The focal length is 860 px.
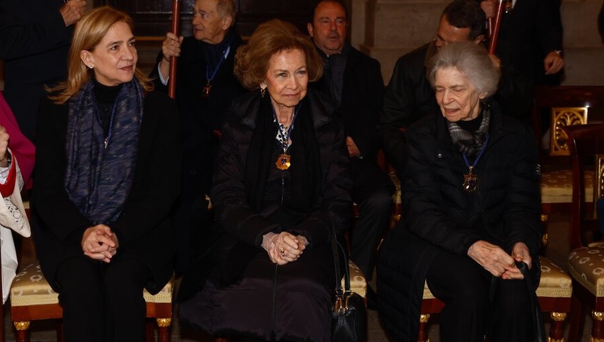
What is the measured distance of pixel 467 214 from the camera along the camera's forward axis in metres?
3.76

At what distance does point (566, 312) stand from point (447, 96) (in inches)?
42.0

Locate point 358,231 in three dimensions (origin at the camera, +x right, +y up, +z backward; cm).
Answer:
(29, -31, -442)

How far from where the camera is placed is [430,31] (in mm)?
6914

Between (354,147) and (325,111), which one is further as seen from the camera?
(354,147)

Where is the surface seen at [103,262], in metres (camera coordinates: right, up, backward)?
(-0.81, -0.37, -3.51)

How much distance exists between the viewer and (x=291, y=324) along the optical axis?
3329mm

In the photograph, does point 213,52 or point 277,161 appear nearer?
point 277,161

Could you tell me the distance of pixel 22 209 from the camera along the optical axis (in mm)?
3583

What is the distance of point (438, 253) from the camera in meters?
3.65

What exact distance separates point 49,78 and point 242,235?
157cm

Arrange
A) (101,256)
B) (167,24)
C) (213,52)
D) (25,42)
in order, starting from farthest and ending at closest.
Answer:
(167,24), (213,52), (25,42), (101,256)

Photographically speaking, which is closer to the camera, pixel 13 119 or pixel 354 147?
pixel 13 119

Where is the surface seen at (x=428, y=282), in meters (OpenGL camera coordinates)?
(0.54, -0.48, -3.65)

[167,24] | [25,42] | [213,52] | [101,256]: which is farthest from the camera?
[167,24]

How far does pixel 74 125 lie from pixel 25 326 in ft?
2.79

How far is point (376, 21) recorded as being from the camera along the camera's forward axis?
6.92 metres

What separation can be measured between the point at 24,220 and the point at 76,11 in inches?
51.6

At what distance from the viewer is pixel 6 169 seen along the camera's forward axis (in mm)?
3500

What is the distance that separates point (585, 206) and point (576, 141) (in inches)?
26.3

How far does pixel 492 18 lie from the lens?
4862 millimetres

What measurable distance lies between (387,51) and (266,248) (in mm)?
3748

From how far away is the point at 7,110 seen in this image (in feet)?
12.0
